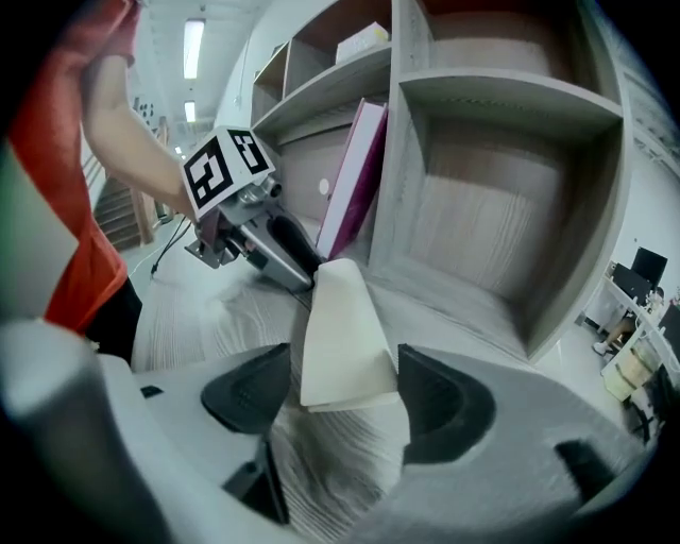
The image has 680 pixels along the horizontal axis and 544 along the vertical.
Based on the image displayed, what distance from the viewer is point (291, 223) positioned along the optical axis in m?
0.214

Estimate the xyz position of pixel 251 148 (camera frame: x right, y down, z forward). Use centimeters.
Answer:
(-9.7, -12.8, 13.3)

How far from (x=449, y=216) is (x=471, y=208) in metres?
0.040

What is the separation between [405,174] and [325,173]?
1.019 ft

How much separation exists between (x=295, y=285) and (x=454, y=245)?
27.8cm

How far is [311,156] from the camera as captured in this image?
0.454 metres

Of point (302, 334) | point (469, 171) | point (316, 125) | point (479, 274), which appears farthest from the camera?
point (316, 125)

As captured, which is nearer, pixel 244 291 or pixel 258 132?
pixel 244 291

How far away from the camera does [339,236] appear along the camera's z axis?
256 millimetres

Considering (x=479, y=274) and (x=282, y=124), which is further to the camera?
(x=282, y=124)

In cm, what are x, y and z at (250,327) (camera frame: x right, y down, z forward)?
(-9.5, 6.1, 14.6)

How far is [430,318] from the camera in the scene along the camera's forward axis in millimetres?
175

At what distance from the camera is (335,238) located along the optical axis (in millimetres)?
247

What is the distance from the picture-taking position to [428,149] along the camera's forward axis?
0.739ft

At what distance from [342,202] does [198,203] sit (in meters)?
0.172

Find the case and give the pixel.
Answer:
(340,330)

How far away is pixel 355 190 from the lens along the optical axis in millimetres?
207

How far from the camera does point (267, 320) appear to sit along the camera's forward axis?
155 mm
